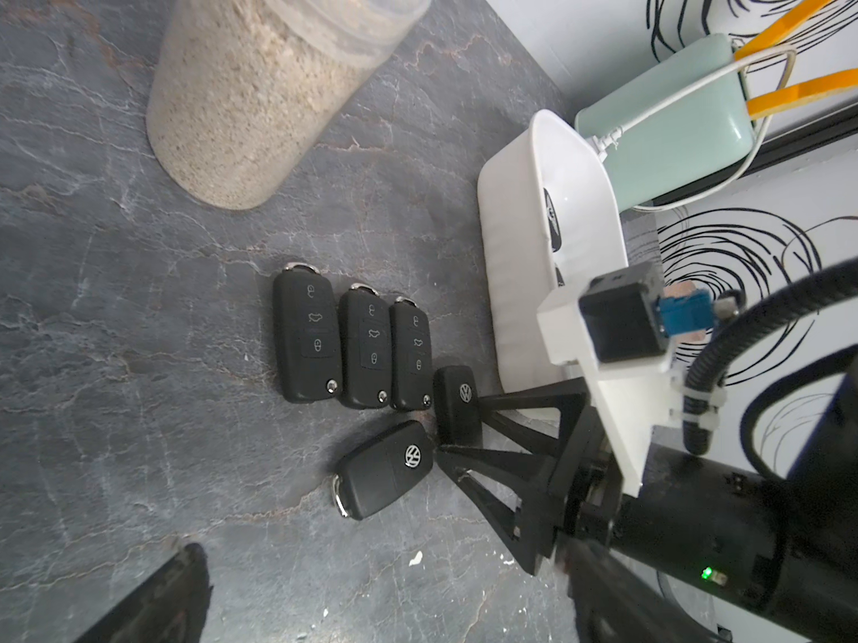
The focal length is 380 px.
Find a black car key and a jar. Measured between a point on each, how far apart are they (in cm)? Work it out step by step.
Black car key: pixel (389, 463), depth: about 21.1 cm
Jar: pixel (261, 64), depth: about 11.7 cm
Difference across the image: about 14.8 cm
Depth difference = 21.1 - 11.7 = 9.4 cm
Distance = sqrt(difference across the image^2 + depth difference^2) = sqrt(14.8^2 + 9.4^2) = 17.5 cm
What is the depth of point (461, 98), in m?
0.36
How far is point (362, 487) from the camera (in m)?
0.20
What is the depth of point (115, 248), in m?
0.16
